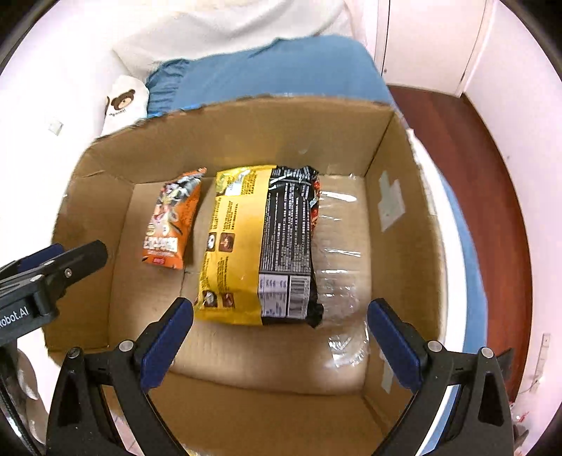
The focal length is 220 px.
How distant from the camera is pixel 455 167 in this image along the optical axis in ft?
3.436

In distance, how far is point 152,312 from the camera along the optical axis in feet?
0.745

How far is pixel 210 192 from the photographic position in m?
0.257

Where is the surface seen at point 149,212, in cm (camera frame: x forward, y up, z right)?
(26.5, 3.0, -18.6)

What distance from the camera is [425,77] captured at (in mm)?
1055

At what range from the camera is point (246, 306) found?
199mm

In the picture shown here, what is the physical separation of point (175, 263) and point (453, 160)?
5.390 feet

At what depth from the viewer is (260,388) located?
189 millimetres

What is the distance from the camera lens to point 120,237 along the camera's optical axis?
0.863 ft

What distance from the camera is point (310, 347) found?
0.648 ft

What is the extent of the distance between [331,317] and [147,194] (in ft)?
0.968

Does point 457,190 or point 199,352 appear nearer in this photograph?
point 199,352

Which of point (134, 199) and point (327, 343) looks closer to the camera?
point (327, 343)

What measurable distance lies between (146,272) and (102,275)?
3.17 inches

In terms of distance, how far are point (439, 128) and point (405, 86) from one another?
0.451 metres

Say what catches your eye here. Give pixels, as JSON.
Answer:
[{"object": "yellow-and-black noodle packet", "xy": [262, 246]}]

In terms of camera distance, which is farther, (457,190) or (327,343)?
(457,190)

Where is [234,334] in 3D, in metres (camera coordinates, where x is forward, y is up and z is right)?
(0.209, -0.108, -0.049)
